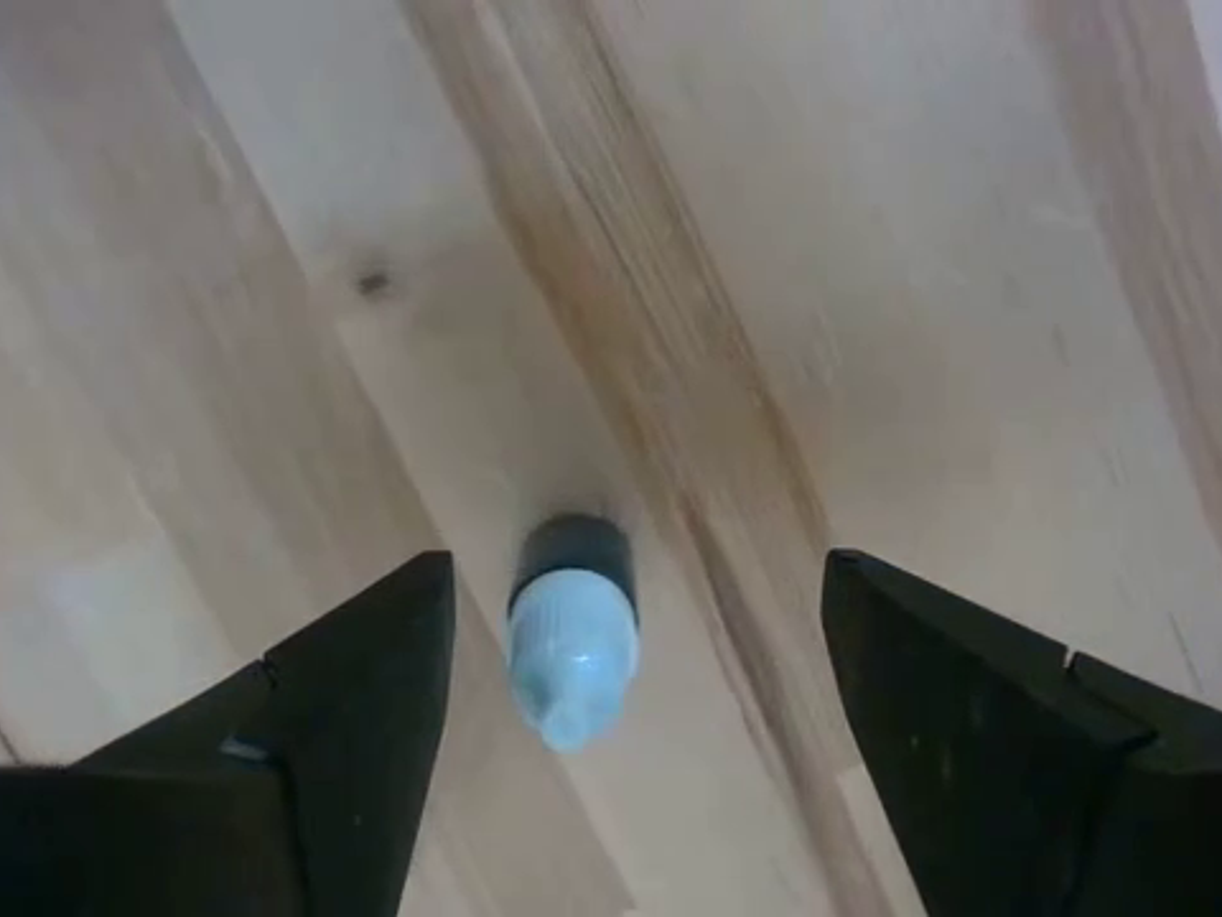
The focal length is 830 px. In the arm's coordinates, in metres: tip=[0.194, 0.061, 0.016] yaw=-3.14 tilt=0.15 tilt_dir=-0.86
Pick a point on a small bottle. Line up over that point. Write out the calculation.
Small bottle: pixel (571, 632)
Where the gripper would land: (659, 527)
Offset right in the picture ≈ -0.010 m
Offset up in the picture ≈ -0.001 m
Picture right, in the arm's axes = (cos(yaw), sin(yaw)) = (cos(-3.14), sin(-3.14)) = (-1.000, -0.002)
Picture up, in the arm's axes = (-sin(yaw), cos(yaw)) = (0.002, -1.000)
Move = offset right · picture right + offset up · picture up = -0.010 · (-1.000, -0.002) + (-0.001) · (0.002, -1.000) = (0.010, 0.001) m
New position = tip + move = (0.194, 0.061) + (0.010, 0.001) = (0.204, 0.062) m
Length of the move = √(0.010² + 0.001²) = 0.010 m
Lined up before the move (within 0.02 m)? 0.010 < 0.02, so yes
